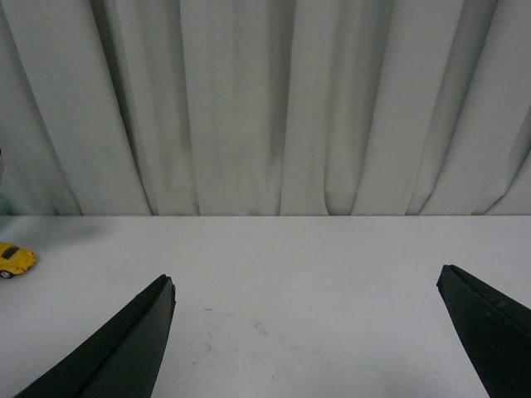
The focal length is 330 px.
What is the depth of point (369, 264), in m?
0.495
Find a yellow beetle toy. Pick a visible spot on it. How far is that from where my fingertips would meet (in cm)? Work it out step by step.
Where the fingertips would meet: at (291, 277), depth ≈ 10.0 cm
Yellow beetle toy: at (16, 258), depth ≈ 46.7 cm
Forward = object depth - fingertip depth = 46.7 - 10.0 = 36.7 cm
Right of the fingertips ≈ -36.4 cm
Down from the fingertips ≈ 5.7 cm
Straight-line distance = sqrt(forward^2 + right^2 + down^2) = sqrt(36.7^2 + (-36.4)^2 + 5.7^2) = 52.0 cm
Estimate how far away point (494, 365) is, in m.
0.077
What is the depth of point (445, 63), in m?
0.417
